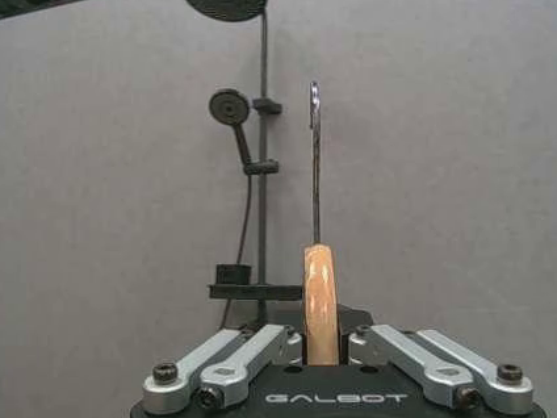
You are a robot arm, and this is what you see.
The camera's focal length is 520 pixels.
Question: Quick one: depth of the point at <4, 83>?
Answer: 2.06 meters

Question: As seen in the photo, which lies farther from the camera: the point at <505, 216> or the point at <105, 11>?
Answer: The point at <105, 11>

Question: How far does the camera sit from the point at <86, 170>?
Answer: 1.86 meters

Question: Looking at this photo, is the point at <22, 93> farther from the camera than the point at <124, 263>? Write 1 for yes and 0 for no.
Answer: 1

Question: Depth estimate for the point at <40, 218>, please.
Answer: 1.92 meters

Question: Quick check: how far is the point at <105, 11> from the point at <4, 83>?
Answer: 0.53 meters

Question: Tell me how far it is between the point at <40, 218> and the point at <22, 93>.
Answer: 0.51 meters

